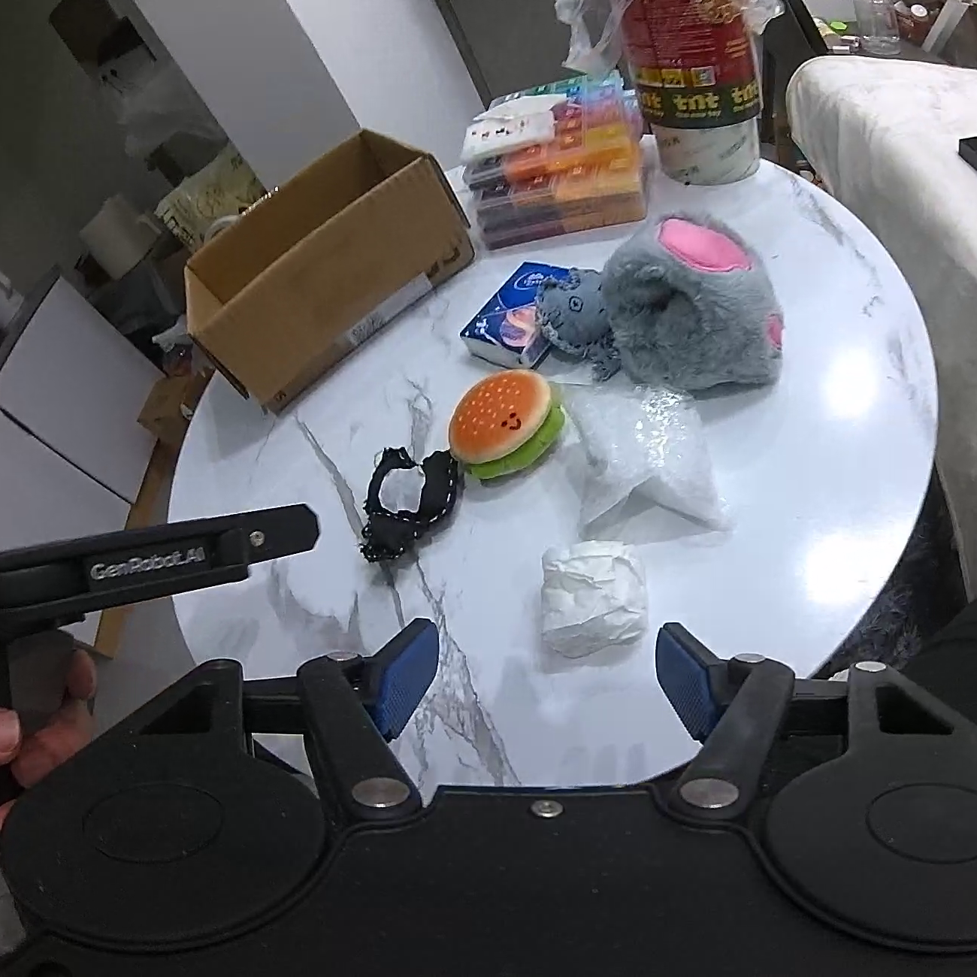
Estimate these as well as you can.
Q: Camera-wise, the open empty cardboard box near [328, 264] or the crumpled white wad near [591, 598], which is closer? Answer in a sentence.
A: Of the open empty cardboard box near [328, 264] and the crumpled white wad near [591, 598], nearest the camera position is the crumpled white wad.
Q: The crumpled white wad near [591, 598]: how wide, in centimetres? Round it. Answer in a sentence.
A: Side to side, the width of the crumpled white wad near [591, 598] is about 4 cm.
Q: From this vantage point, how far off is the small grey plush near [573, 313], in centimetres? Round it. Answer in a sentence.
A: The range from the camera to the small grey plush near [573, 313] is 31 cm.
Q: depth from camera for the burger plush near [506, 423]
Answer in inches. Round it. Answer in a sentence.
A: The distance between the lens and the burger plush near [506, 423] is 11 in.
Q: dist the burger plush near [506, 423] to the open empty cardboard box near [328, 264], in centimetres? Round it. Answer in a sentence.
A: Measured in 3D, the distance from the burger plush near [506, 423] to the open empty cardboard box near [328, 264] is 18 cm.
